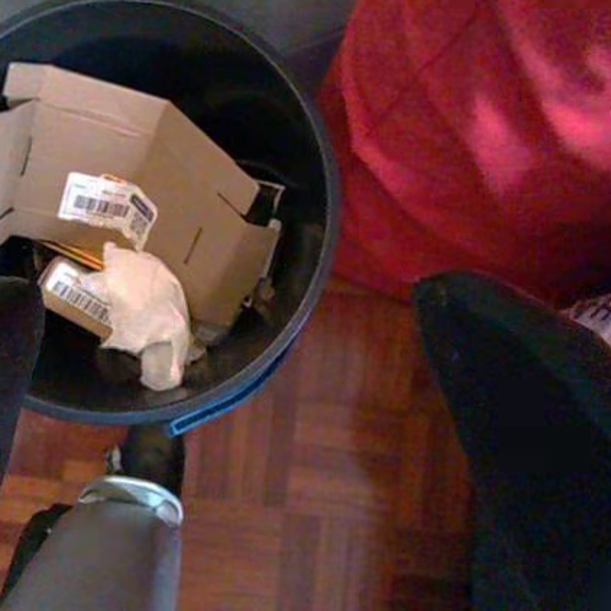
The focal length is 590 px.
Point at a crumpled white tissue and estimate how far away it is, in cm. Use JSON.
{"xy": [145, 310], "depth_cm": 45.1}
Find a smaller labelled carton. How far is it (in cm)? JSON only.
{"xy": [70, 294], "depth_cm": 45.0}
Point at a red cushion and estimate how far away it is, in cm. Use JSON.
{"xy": [510, 76], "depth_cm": 26.7}
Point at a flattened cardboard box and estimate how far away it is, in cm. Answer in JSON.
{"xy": [118, 162], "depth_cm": 49.2}
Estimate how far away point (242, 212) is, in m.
0.47
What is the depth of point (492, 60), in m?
0.27
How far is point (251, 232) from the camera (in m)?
0.48
